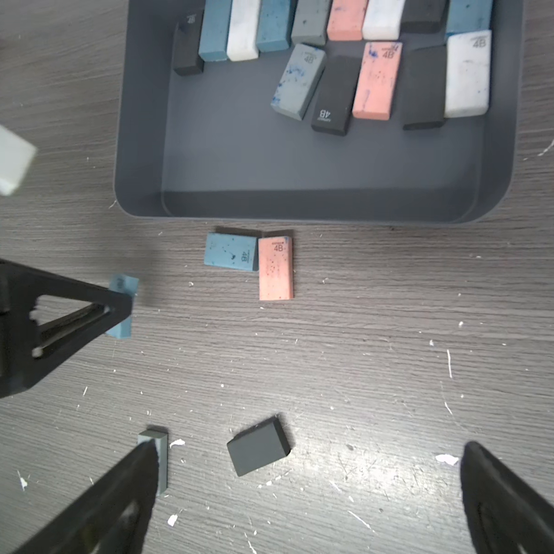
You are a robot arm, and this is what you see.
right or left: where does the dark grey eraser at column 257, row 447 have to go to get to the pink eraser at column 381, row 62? Right.
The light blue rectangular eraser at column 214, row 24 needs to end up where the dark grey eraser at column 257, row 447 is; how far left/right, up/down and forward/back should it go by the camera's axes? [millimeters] Right 38 millimetres, down 305 millimetres, back 20 millimetres.
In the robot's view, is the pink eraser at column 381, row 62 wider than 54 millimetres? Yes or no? No.
